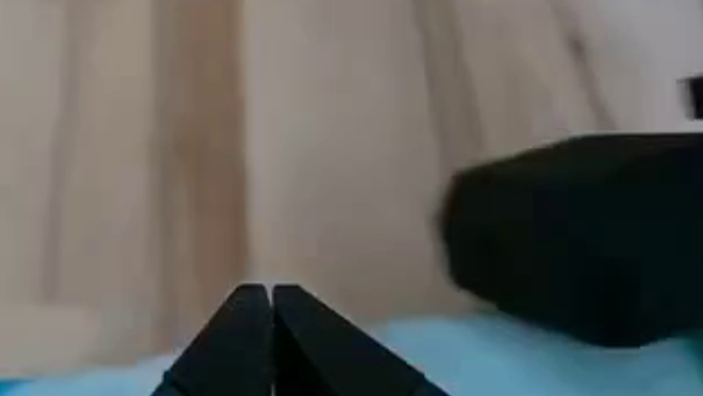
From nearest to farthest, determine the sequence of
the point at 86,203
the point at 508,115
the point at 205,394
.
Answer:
1. the point at 205,394
2. the point at 86,203
3. the point at 508,115

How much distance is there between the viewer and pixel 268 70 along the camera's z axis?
0.269 metres

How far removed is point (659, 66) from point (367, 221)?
17.8 cm

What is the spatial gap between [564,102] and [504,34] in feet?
0.125

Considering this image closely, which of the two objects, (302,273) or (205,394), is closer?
(205,394)

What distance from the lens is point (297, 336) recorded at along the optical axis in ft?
0.280

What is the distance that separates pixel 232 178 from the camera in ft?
0.792

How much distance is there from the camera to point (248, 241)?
23.2 centimetres

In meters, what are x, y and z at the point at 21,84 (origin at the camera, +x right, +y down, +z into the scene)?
(-0.109, -0.038, 0.226)

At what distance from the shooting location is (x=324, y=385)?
0.246ft

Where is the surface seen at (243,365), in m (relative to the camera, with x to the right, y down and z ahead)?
(-0.011, 0.018, 0.076)

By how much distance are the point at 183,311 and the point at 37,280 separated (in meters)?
0.044

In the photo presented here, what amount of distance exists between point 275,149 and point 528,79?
122 millimetres

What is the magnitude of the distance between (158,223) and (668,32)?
0.265 m

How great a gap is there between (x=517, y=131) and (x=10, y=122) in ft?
0.626

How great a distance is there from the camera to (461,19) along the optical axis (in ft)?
1.056

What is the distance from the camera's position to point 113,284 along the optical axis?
0.208 m

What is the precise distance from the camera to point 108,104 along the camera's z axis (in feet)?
0.774

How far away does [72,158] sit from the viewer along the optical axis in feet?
0.726

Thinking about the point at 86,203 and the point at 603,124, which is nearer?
the point at 86,203

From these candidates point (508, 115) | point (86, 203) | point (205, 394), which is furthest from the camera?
point (508, 115)

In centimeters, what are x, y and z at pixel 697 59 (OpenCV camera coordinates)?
(15.5, -6.3, 36.8)
